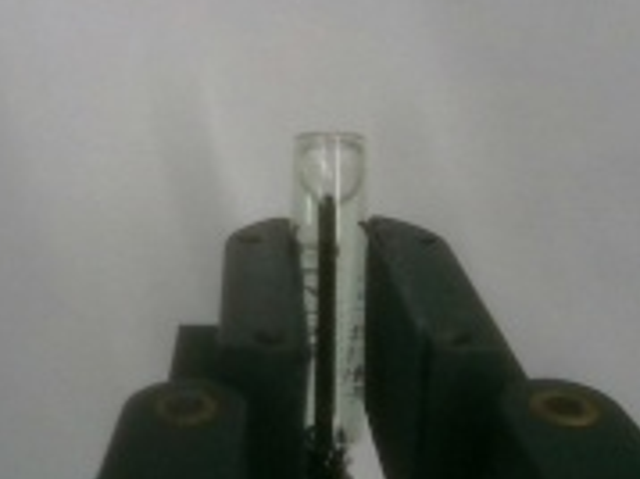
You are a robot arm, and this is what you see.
the spot at pixel x=441, y=302 distance to camera	81 mm.
depth to the spot at pixel x=259, y=55	154 mm.
depth to the spot at pixel x=405, y=394	78 mm.
the spot at pixel x=176, y=405 camera distance	69 mm.
depth to the spot at pixel x=194, y=30	152 mm.
estimated depth of the spot at pixel x=62, y=445	144 mm.
